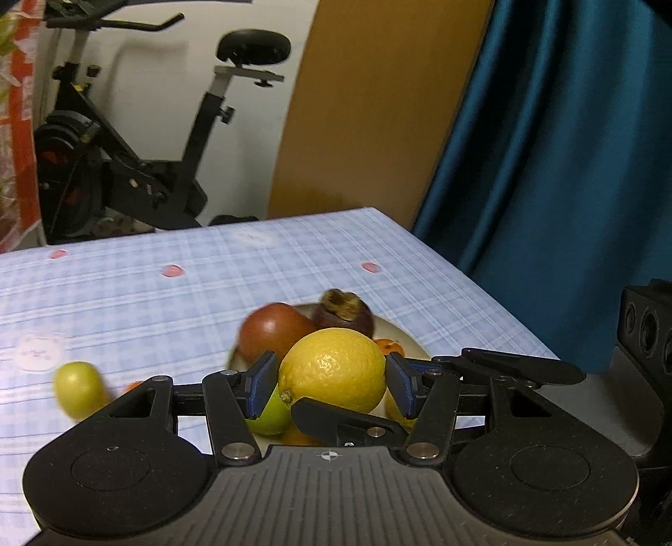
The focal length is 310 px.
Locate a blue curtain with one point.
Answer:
(567, 189)

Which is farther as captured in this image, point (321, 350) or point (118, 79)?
point (118, 79)

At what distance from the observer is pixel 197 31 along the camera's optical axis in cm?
79.0

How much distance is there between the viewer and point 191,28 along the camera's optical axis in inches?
30.63

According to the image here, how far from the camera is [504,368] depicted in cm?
15.1

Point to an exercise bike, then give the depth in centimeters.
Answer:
(138, 168), 66.8 centimeters

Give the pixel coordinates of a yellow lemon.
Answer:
[332, 378]

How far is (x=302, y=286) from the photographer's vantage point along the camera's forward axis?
371 mm

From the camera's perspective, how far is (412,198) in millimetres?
634

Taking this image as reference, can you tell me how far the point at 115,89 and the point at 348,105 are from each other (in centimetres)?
105.9

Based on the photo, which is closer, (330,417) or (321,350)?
(330,417)

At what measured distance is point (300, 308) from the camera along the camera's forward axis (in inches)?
11.85

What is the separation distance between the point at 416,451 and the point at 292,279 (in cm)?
32.5

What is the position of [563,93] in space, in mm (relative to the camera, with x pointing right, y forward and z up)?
(371, 326, 298)

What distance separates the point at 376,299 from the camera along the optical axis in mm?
387

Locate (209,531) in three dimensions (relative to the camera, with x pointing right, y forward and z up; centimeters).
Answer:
(-1.9, 3.6, -4.0)

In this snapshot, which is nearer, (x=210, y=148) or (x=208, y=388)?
(x=208, y=388)

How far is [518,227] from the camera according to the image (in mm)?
462

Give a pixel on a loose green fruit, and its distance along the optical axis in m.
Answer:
(77, 395), 0.149 m

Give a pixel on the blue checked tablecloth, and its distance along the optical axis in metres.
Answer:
(168, 315), 0.282 metres

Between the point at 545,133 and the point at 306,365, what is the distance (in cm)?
51.2

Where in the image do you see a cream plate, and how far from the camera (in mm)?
(405,338), 304 mm

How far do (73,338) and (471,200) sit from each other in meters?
0.68
